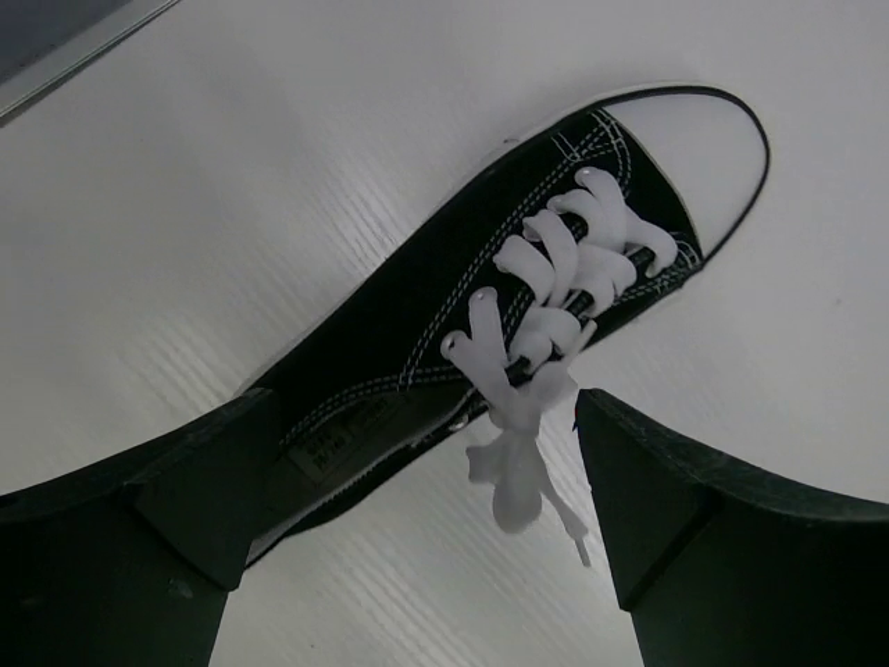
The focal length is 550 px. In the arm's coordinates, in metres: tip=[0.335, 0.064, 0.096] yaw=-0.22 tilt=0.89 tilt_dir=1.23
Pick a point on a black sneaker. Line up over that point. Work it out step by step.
Black sneaker: at (600, 211)
Spot straight below the gripper: (421, 394)
Error right in the image ≈ 0.061 m
Error up in the image ≈ 0.058 m
Image right, in the arm's axes = (cos(yaw), sin(yaw)) = (cos(-0.22), sin(-0.22)) = (0.976, -0.218)
Image up, in the arm's axes = (-sin(yaw), cos(yaw)) = (0.218, 0.976)
Move = error right · image right + error up · image up = 0.061 · (0.976, -0.218) + 0.058 · (0.218, 0.976) = (0.072, 0.043) m
Target = tip + move = (0.335, 0.064) + (0.072, 0.043) = (0.407, 0.107) m
Length of the move = √(0.072² + 0.043²) = 0.084 m
Lined up before the move (within 0.02 m)? 0.084 ≥ 0.02, so no
